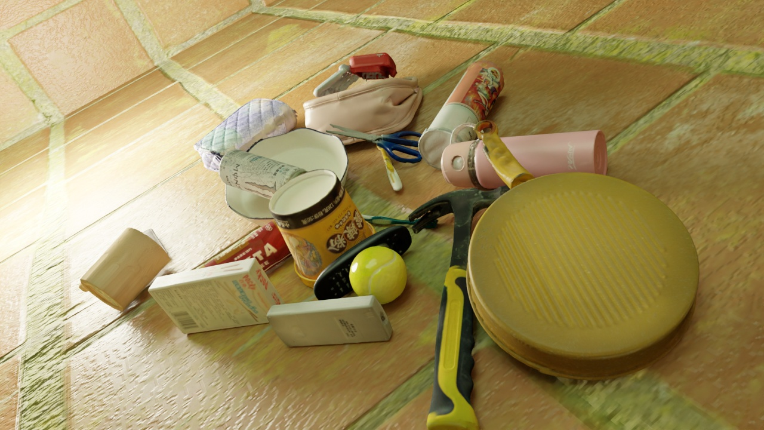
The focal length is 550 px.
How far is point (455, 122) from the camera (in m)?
0.809
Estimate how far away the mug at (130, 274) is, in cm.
86.2
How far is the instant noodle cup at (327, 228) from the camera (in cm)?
70.2
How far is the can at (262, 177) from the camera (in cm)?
81.2
